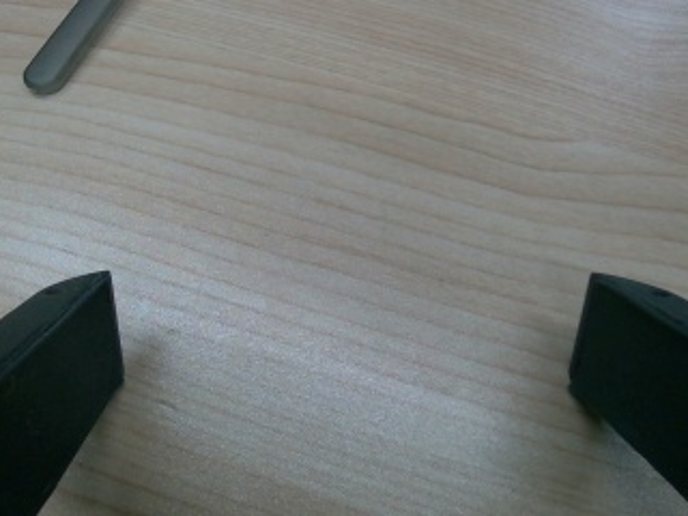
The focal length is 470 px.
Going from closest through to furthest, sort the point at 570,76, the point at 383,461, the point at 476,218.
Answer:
1. the point at 383,461
2. the point at 476,218
3. the point at 570,76

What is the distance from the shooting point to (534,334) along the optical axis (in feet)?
0.339

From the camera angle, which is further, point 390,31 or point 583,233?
point 390,31

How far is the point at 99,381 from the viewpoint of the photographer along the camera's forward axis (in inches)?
2.89

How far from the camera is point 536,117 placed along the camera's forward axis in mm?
131

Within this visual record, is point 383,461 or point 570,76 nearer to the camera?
point 383,461

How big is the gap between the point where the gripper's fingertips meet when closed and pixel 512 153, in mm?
58

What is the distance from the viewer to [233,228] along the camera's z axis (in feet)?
0.358

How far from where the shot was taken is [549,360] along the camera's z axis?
0.332 feet

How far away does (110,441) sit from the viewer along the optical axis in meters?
0.087

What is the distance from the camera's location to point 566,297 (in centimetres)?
10.8

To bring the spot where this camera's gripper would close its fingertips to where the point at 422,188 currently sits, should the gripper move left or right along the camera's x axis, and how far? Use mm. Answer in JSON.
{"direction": "right", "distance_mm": 20}

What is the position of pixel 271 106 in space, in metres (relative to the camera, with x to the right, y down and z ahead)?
(-0.020, -0.041, 0.126)

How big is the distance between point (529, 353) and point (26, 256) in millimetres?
115

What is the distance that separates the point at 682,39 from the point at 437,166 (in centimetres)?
9.1

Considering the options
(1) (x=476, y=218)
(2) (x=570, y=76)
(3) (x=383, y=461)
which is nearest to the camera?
(3) (x=383, y=461)

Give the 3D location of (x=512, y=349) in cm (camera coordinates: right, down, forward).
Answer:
(3.5, 1.9, 10.1)

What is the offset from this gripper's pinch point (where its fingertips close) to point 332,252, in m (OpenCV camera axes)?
(-0.002, -0.010, -0.004)

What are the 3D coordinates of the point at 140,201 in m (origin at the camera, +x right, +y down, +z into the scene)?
(-0.050, -0.014, 0.111)

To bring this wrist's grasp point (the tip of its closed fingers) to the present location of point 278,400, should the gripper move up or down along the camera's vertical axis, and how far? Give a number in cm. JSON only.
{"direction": "down", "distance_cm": 2.0}

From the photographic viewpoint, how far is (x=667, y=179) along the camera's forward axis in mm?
124

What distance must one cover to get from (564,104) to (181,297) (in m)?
0.114

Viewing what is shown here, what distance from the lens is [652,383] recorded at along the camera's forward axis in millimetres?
73

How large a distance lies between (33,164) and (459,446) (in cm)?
12.1

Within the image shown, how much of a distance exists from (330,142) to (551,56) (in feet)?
0.239

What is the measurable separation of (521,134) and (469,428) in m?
0.078

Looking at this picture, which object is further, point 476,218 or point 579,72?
point 579,72
